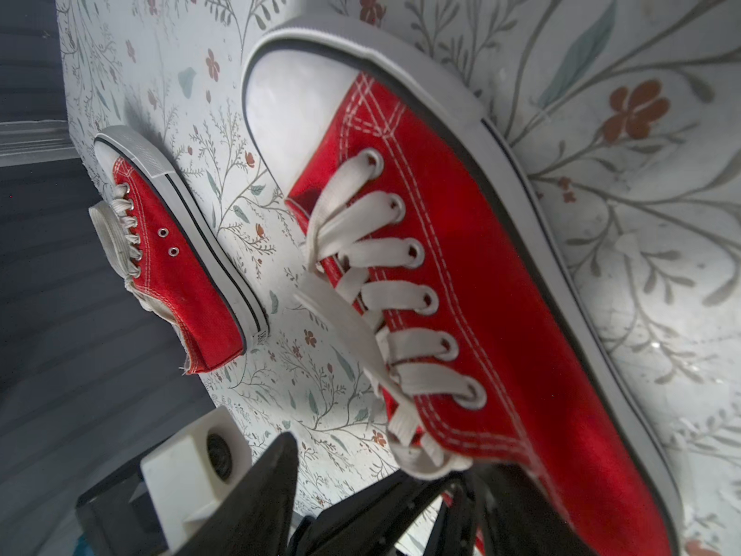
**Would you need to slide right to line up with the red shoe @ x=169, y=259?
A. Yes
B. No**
B.

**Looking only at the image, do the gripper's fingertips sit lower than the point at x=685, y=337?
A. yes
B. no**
A.

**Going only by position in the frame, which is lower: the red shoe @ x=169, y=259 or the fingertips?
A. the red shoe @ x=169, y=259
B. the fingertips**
B.

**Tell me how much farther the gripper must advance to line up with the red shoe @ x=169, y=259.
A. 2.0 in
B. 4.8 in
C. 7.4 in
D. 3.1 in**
C.

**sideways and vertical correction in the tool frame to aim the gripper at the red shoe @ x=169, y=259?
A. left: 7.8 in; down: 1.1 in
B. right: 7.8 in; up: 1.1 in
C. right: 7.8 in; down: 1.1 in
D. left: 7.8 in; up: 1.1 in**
A.

